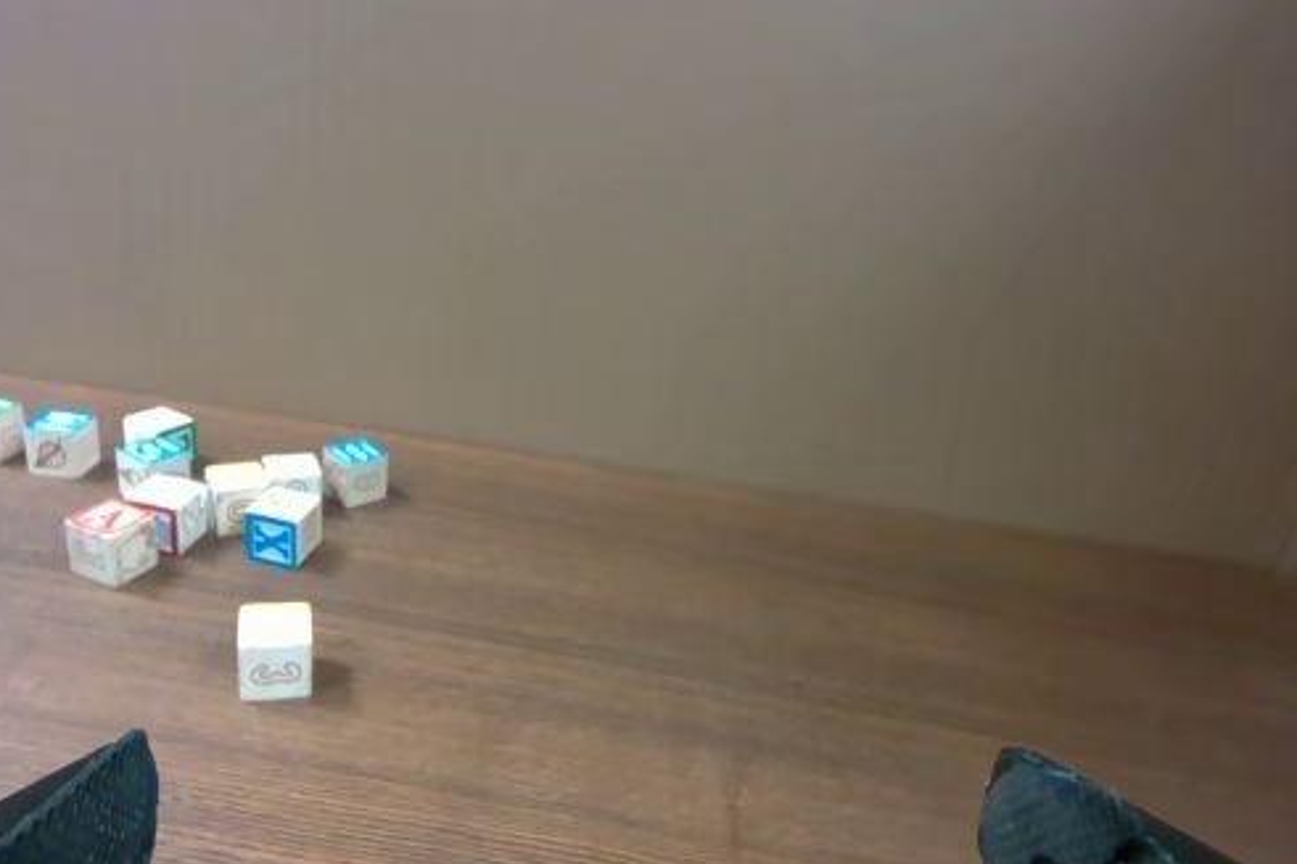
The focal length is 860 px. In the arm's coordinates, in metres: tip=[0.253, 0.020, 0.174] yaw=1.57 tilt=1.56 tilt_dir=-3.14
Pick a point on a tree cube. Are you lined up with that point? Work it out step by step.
Tree cube: pixel (106, 529)
Where the gripper would land if lowered vertically: below the picture
Error right in the picture ≈ -0.210 m
Error up in the picture ≈ 0.293 m
Picture right, in the arm's axes = (cos(yaw), sin(yaw)) = (cos(1.57), sin(1.57)) = (0.001, 1.000)
Picture up, in the arm's axes = (-sin(yaw), cos(yaw)) = (-1.000, 0.001)
Move = error right × picture right + error up × picture up = -0.210 × (0.001, 1.000) + 0.293 × (-1.000, 0.001) = (-0.293, -0.210) m
New position = tip + move = (0.253, 0.020) + (-0.293, -0.210) = (-0.040, -0.190) m
Distance to move = √((-0.293)² + (-0.210)²) = 0.360 m
Lined up (within 0.02 m)? 0.360 ≥ 0.02, so no
